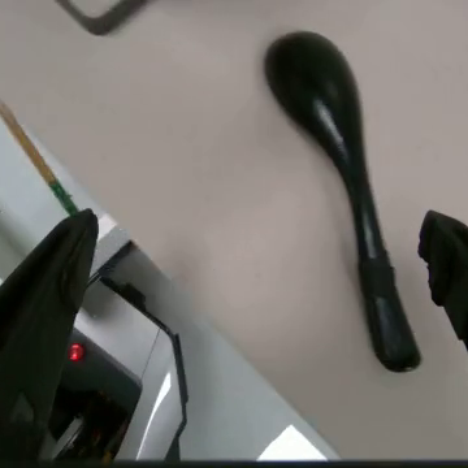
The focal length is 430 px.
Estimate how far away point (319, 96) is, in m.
0.187
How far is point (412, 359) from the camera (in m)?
0.194
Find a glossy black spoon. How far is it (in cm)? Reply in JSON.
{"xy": [351, 195], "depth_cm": 18.8}
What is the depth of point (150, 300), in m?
0.929
